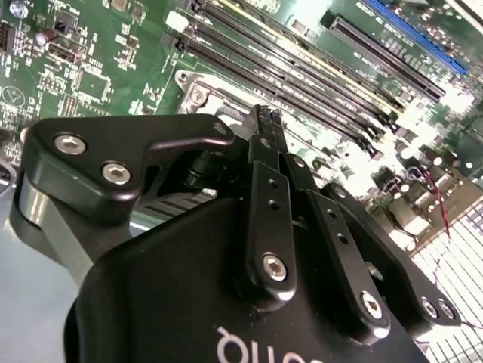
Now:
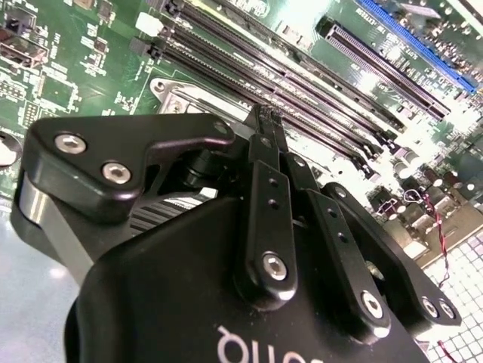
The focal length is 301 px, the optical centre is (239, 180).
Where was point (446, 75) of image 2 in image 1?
[440, 59]
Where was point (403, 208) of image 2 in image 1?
[406, 187]
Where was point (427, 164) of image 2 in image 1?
[427, 145]
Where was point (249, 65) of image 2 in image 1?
[262, 56]
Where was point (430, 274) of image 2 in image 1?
[434, 247]
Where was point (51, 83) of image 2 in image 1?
[88, 77]
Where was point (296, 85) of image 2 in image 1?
[305, 73]
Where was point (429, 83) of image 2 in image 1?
[424, 68]
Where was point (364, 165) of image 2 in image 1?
[369, 145]
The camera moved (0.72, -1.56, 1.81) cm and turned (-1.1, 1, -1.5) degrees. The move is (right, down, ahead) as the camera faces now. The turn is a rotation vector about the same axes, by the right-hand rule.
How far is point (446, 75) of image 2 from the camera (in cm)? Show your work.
Same point in image 1: (440, 59)
Lens distortion: small
Without the rotation = (440, 59) rotated by (1.1, -1, 1.5) degrees = (437, 59)
Disparity in y = 59 − 75 = -16 px
Pixels from centre = 59 − 180 = -121 px
Depth = (focal length × move down − pixels from centre × move ahead) / disparity = (301 × (-1.56) − (-121) × 1.81) / (-16) = (-469.56 − (-219.01)) / (-16) = -250.55 / (-16) = 15.7 cm
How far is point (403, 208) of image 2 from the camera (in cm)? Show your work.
Same point in image 1: (406, 187)
Lens distortion: small
Without the rotation = (406, 187) rotated by (1.1, -1, 1.5) degrees = (399, 185)
Disparity in y = 185 − 208 = -23 px
Pixels from centre = 185 − 180 = 5 px
Depth = (focal length × move down − pixels from centre × move ahead) / disparity = (301 × (-1.56) − 5 × 1.81) / (-23) = (-469.56 − 9.05) / (-23) = -478.61 / (-23) = 20.8 cm
